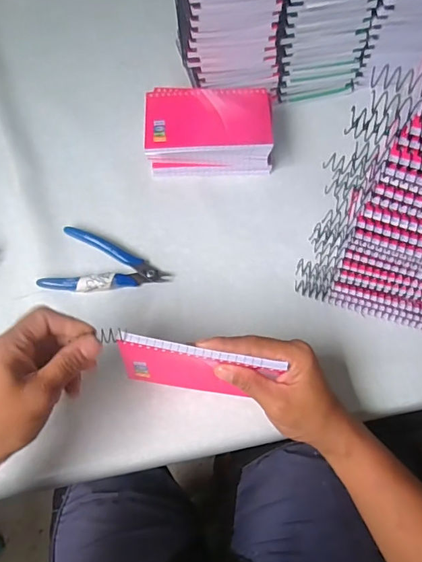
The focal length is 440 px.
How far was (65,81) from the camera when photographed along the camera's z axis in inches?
22.15

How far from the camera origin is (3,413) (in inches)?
11.03

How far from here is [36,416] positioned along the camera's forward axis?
0.954 ft

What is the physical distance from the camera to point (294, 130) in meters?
0.53

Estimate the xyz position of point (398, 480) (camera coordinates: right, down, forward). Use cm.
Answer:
(13.7, 14.7, 31.9)

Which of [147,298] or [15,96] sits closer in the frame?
[147,298]

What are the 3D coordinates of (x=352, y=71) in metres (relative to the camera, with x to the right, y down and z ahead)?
(0.163, -0.240, 0.535)

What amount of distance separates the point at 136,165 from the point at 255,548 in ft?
1.43

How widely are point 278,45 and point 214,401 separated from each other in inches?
14.87

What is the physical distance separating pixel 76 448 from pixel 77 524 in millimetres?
172

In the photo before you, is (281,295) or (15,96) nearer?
(281,295)

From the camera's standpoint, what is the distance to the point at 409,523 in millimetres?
306

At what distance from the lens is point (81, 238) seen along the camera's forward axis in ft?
1.50

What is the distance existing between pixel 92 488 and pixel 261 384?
12.07 inches

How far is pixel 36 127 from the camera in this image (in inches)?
20.77

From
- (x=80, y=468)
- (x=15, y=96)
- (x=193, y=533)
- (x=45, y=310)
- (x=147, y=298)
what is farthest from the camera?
(x=15, y=96)

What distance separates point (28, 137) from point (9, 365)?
329 millimetres

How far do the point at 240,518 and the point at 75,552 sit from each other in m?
0.18

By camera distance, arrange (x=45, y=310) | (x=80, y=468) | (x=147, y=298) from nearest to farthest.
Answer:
(x=45, y=310) < (x=80, y=468) < (x=147, y=298)

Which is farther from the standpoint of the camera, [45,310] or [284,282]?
[284,282]

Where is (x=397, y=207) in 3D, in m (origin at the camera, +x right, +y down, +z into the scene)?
(0.130, -0.050, 0.318)

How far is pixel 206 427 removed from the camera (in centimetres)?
38.0

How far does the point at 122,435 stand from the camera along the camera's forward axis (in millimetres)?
378
